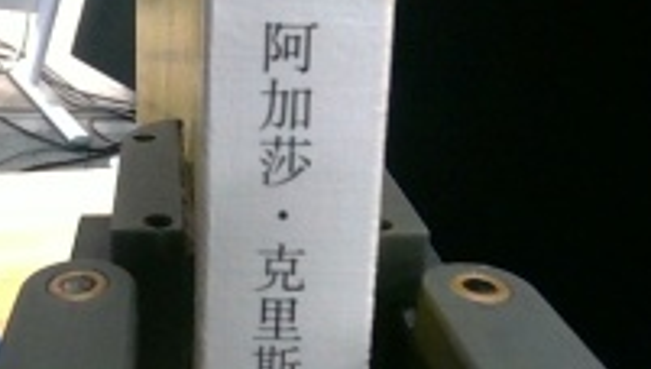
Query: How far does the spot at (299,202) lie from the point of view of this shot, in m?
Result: 0.071
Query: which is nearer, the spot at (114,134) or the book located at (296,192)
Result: book located at (296,192)
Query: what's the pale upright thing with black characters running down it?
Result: the spine of a book
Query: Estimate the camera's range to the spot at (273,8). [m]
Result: 0.066
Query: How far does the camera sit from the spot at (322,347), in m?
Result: 0.074
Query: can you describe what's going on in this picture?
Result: a dark grey gripper is holding a book upright, with its pale spine and printed chinese characters facing the camera. the right side of the background is almost black, while the left shows a bright surface, some cables and what looks like a white metal leg.
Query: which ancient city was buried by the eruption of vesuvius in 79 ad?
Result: pompeii
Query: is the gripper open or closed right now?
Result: it's closed around something, with an object held between its jaws.
